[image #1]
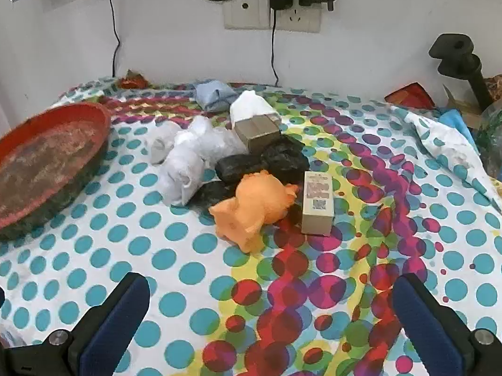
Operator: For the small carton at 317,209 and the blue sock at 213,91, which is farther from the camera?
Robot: the blue sock
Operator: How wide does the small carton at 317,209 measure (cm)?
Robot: 3.0 cm
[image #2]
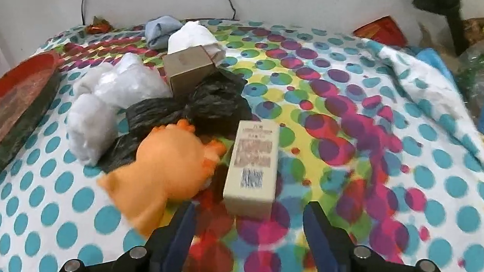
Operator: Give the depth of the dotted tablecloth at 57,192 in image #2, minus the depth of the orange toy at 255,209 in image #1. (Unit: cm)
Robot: -8.8 cm
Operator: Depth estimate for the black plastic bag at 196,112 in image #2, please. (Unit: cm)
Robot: 18.1 cm
